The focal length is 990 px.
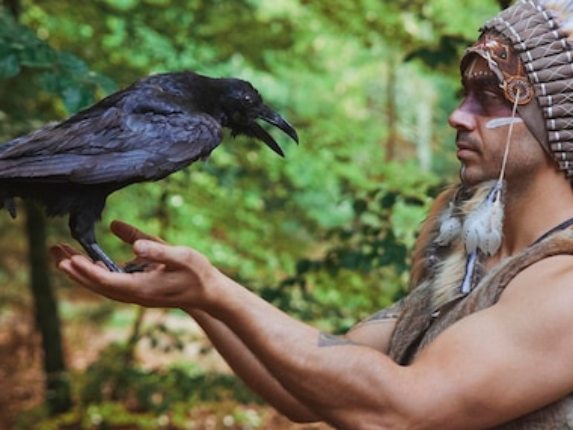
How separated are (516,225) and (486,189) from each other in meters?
0.11

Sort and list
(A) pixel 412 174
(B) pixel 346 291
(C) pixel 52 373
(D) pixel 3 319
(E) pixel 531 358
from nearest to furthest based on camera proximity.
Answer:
(E) pixel 531 358 < (B) pixel 346 291 < (A) pixel 412 174 < (C) pixel 52 373 < (D) pixel 3 319

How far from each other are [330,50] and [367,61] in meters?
0.60

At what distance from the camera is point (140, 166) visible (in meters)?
2.03

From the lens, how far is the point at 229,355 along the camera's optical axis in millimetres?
2382

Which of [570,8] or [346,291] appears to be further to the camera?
[346,291]

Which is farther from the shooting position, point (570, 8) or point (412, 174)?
point (412, 174)

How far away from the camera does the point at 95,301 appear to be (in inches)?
587

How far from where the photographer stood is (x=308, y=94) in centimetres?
1141

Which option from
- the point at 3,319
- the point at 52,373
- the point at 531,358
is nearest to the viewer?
the point at 531,358

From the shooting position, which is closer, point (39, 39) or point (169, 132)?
point (169, 132)

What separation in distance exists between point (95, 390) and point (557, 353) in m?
6.92

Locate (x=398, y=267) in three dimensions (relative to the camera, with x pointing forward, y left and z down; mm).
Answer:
(4488, -512, 240)

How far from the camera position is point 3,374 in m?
12.2

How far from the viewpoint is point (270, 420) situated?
10.8 m

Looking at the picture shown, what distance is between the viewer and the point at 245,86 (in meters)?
2.28

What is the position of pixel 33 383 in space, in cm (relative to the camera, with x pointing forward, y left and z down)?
(1176, 298, 199)

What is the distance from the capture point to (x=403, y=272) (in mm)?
4765

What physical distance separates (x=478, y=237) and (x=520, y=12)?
52 centimetres

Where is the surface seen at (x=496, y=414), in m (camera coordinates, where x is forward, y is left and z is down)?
(1.90, -0.40, 0.38)

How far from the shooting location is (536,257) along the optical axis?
6.72 ft

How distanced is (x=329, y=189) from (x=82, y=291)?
8185 mm

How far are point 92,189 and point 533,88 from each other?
97 centimetres
